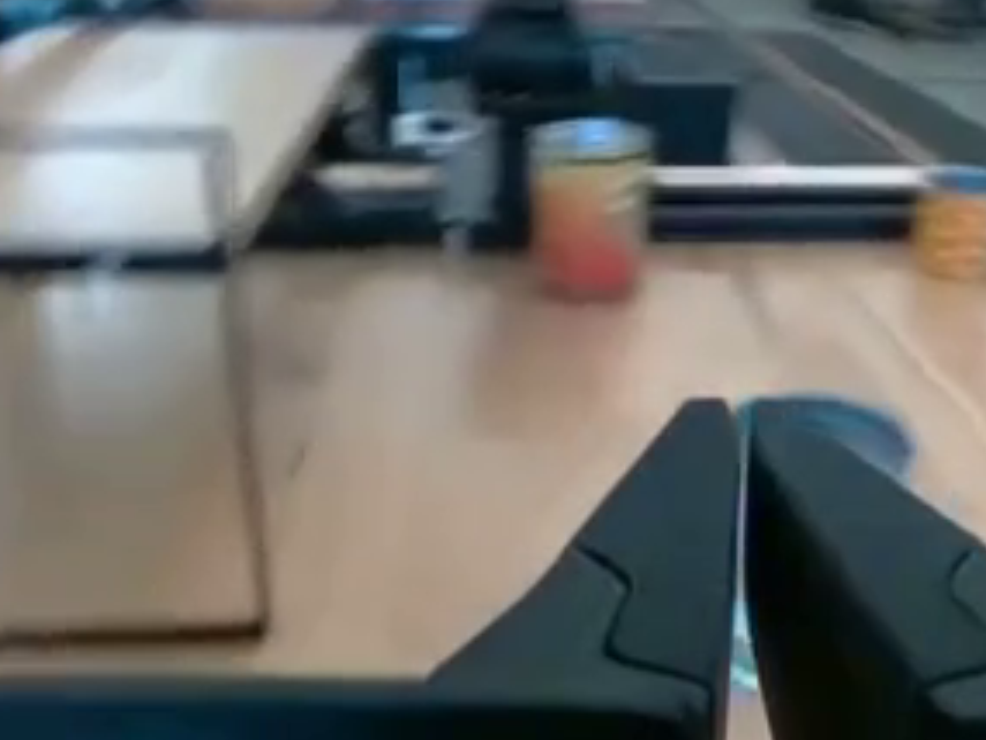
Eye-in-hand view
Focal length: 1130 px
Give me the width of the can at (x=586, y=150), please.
Around 6.9 centimeters across.
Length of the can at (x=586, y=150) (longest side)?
Approximately 10.9 centimeters.
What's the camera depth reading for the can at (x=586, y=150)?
Around 65.6 centimeters.
